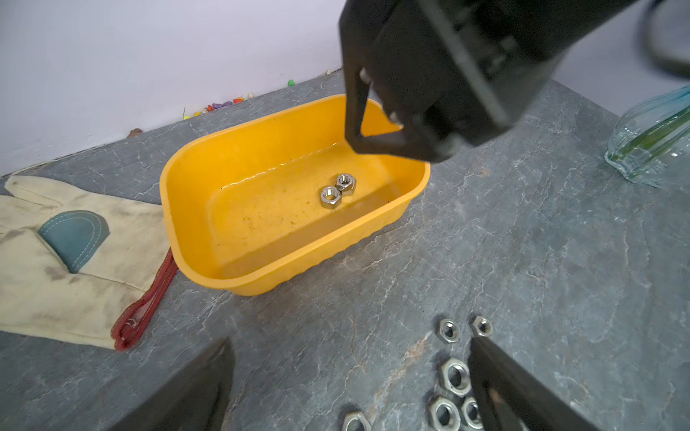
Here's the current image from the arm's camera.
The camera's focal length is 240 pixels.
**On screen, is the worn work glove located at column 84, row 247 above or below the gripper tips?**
Above.

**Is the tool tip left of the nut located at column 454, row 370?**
Yes.

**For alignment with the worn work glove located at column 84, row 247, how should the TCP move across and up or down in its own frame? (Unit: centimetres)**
left by 26.7 and down by 5.3

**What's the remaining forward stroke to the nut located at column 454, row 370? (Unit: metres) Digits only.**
0.068

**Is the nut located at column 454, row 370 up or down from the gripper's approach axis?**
down

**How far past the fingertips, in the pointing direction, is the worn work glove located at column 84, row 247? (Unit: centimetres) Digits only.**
14.2

